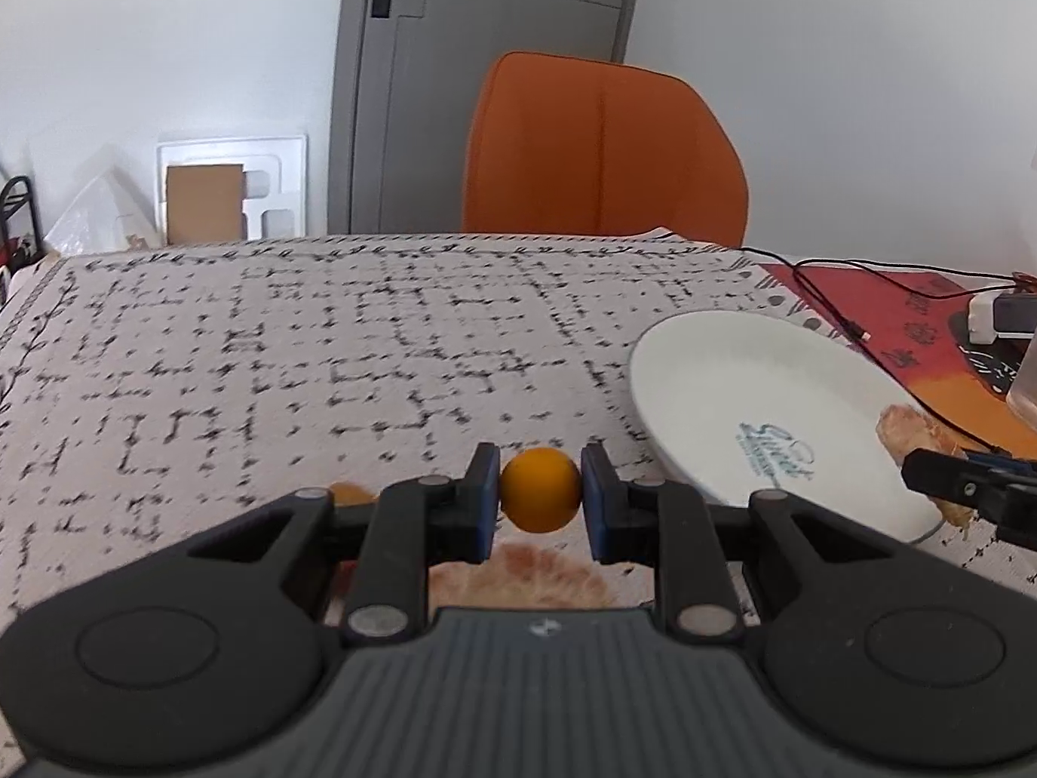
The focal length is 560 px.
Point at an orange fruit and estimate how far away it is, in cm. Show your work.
Location: (538, 481)
Edges: (540, 447), (540, 533)
Apparent span = 533 - 447 = 86 px
True span ≈ 2.2 cm
Depth = focal length * true span / apparent span = 560 * 2.2 / 86 = 14.3 cm
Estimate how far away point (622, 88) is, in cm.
81.3
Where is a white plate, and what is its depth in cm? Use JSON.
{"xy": [744, 404], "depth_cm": 33.6}
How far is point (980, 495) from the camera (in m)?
0.155
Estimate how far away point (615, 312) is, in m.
0.416
